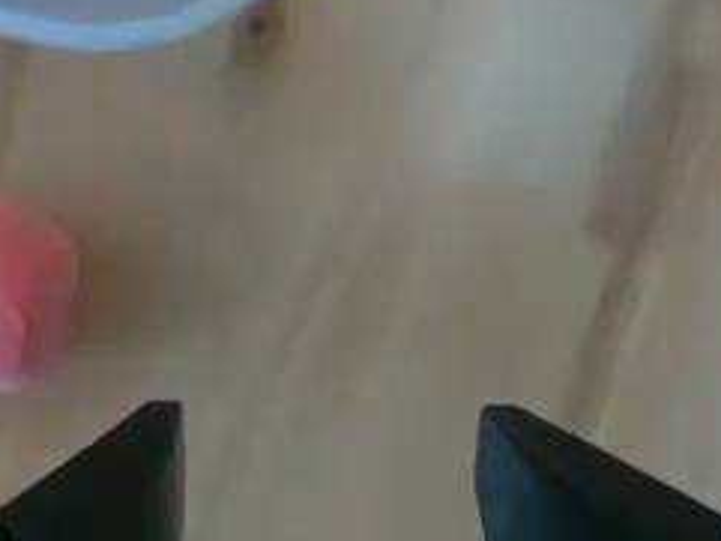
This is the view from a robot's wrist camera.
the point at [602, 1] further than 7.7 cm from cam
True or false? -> true
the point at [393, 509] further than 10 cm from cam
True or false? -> true
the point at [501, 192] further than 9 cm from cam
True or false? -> true
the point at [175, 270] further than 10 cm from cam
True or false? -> true
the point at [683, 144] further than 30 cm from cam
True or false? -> false
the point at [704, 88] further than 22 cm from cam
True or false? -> false
